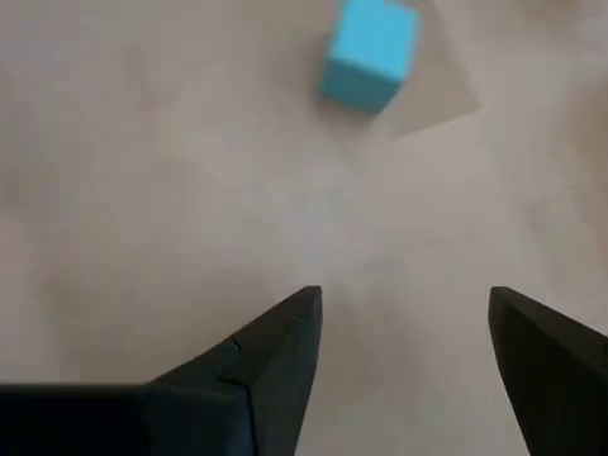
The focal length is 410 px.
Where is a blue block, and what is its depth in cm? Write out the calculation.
Position in the image: (370, 56)
Endpoints: (332, 41), (409, 67)
Span in pixels = sqrt((409 - 332)^2 + (67 - 41)^2) = 81 px
Real span ≈ 2.9 cm
Depth = focal length * real span / span in pixels = 410 * 2.9 / 81 = 14.7 cm
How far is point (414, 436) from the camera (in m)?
0.161
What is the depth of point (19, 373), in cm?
12.7
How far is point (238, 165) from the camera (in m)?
0.157
